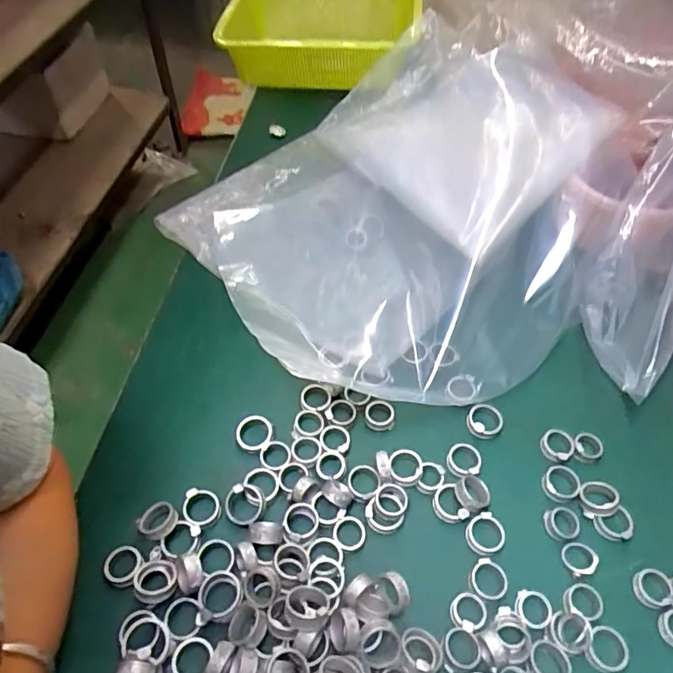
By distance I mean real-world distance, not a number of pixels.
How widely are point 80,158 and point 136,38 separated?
0.679m

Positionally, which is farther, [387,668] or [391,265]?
[391,265]

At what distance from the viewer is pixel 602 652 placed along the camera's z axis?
1.122 ft

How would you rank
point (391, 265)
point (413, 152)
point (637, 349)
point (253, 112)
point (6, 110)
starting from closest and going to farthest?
point (637, 349) → point (391, 265) → point (413, 152) → point (253, 112) → point (6, 110)

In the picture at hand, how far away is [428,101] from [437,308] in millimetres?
273

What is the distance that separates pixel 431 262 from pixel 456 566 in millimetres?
273

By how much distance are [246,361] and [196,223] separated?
0.637 feet

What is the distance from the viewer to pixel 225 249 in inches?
22.28

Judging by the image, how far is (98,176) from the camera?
56.86 inches

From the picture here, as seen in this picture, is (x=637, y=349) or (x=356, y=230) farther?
(x=356, y=230)

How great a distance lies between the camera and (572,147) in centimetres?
50.0

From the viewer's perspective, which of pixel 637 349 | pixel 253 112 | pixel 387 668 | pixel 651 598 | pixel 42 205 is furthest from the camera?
pixel 42 205

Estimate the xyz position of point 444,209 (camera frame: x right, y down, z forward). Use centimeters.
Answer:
(10.9, -12.8, 54.0)

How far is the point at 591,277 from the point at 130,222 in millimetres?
1550

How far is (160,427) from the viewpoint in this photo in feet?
1.462

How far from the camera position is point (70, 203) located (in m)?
1.430

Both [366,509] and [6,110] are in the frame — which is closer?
[366,509]

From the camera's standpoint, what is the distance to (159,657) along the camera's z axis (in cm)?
32.0

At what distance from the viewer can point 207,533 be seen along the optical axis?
37.9 cm

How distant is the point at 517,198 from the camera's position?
0.484 meters

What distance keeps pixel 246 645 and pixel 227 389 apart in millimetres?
201

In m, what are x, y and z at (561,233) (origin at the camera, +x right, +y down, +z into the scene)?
(0.199, -0.091, 0.474)

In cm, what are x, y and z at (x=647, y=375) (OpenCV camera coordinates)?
(25.2, 3.2, 43.4)
